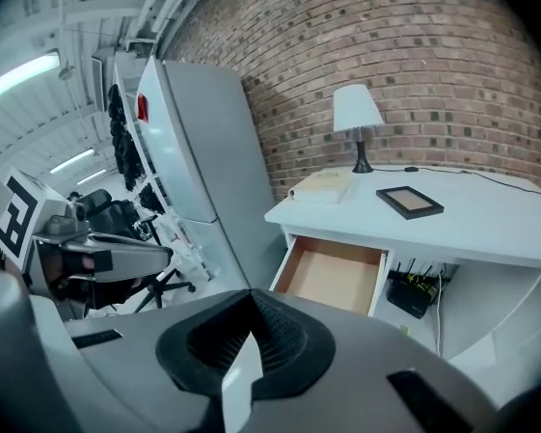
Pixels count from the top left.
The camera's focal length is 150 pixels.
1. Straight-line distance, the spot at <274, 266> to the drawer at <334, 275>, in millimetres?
747 millimeters
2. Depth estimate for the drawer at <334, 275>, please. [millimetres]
471 millimeters
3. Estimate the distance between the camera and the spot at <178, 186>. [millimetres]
698 millimeters
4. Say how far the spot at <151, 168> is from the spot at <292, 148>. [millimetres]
974 millimeters
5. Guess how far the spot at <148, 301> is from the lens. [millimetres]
947 millimeters
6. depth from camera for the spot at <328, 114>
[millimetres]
664 millimeters
